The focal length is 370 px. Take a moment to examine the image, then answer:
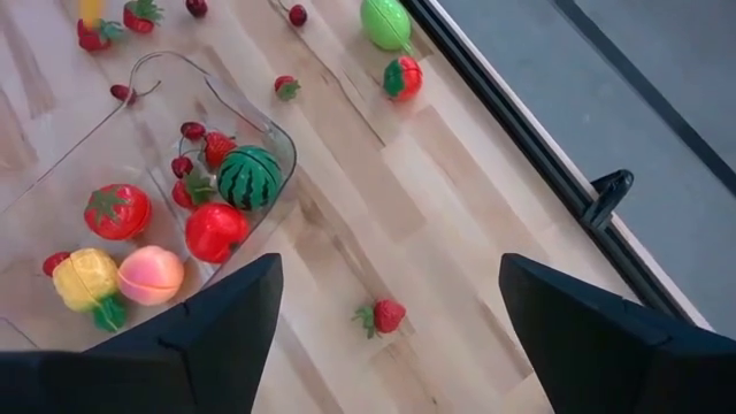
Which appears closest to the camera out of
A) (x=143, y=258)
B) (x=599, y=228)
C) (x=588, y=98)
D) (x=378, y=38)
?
(x=143, y=258)

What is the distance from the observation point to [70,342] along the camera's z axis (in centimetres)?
35.5

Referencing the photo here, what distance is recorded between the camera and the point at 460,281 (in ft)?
1.280

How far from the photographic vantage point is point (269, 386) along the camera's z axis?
355 millimetres

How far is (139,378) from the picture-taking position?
0.153 ft

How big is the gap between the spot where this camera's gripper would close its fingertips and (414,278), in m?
0.288

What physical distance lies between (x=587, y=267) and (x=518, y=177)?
0.120 metres

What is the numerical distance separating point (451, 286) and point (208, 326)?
349mm

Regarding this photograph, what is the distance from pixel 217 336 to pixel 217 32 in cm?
46.9

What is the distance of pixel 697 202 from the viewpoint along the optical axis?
1.357 m

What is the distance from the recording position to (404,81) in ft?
1.316

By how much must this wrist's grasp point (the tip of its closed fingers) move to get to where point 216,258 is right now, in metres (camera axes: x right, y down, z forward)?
(-0.147, 0.030, 0.235)

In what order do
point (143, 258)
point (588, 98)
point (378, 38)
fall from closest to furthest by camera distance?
point (143, 258)
point (378, 38)
point (588, 98)

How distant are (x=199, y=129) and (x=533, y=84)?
137.2 cm

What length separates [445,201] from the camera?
410mm

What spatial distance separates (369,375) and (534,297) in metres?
0.310

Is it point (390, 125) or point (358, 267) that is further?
point (390, 125)

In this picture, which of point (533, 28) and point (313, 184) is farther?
point (533, 28)

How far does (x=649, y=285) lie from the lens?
38.6 centimetres

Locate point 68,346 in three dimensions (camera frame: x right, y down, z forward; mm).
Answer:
(-283, 135, 353)

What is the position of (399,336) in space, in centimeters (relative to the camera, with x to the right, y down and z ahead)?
(3.3, 13.1, 37.3)

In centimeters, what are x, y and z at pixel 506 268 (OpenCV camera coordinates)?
(4.0, 1.8, 10.7)

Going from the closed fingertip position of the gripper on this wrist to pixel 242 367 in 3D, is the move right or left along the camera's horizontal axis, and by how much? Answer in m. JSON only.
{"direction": "left", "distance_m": 0.036}

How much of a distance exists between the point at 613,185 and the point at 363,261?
27.4 centimetres

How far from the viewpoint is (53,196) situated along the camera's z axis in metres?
0.387

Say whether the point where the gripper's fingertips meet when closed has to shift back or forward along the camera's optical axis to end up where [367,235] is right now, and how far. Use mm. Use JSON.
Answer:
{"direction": "forward", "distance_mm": 288}

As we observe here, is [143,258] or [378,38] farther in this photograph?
[378,38]
